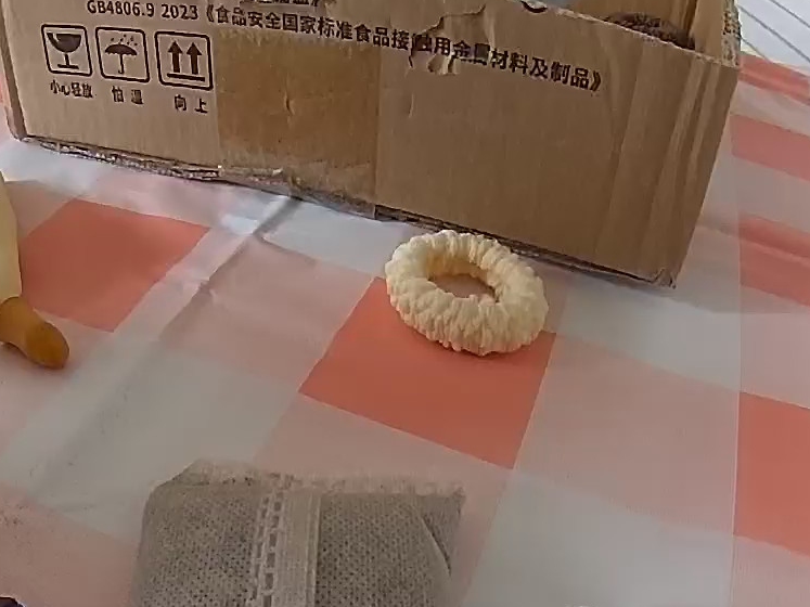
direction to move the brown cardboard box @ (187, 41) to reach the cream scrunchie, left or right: right
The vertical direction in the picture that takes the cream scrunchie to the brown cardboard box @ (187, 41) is up.
